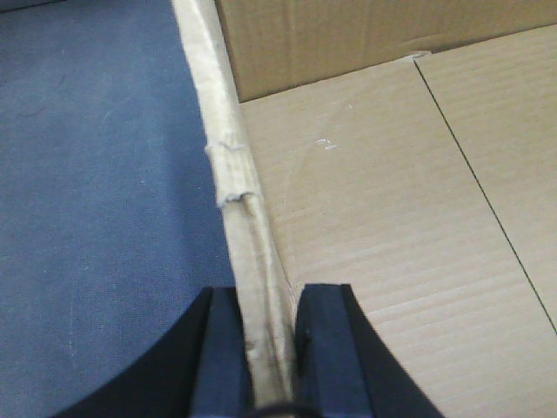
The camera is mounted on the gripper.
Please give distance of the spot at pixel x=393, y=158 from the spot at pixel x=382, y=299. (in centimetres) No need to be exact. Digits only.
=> 10
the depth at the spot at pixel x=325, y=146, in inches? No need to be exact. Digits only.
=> 12
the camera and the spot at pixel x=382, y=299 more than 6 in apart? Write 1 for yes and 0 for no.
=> 1
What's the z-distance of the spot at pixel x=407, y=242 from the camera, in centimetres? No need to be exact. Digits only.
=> 28
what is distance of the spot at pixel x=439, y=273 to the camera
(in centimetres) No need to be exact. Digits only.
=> 27
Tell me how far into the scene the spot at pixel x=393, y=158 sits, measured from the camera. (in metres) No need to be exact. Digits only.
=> 0.31
